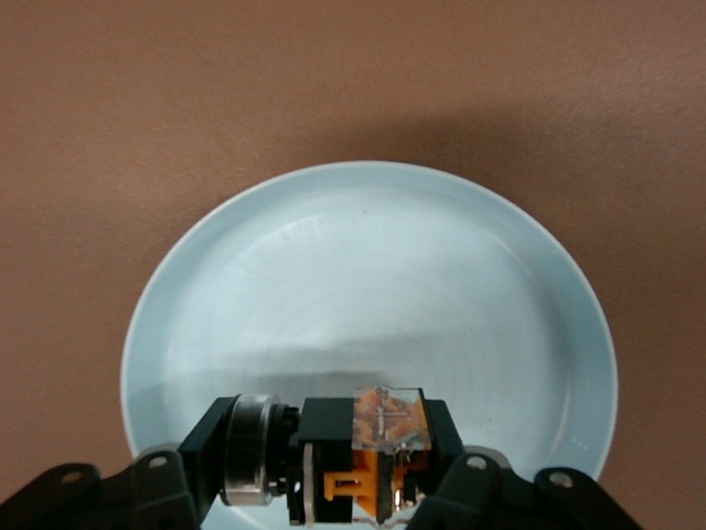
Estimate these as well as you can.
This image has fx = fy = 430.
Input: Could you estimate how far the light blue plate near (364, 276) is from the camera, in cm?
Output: 16.4 centimeters.
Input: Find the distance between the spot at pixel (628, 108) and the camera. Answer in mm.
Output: 154 millimeters.
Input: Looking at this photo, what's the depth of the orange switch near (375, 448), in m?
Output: 0.121 meters.
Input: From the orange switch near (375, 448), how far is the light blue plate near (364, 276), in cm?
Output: 6.5 centimeters.
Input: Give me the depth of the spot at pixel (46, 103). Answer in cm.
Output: 15.8 centimeters.
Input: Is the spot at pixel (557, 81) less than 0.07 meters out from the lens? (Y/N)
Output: N.
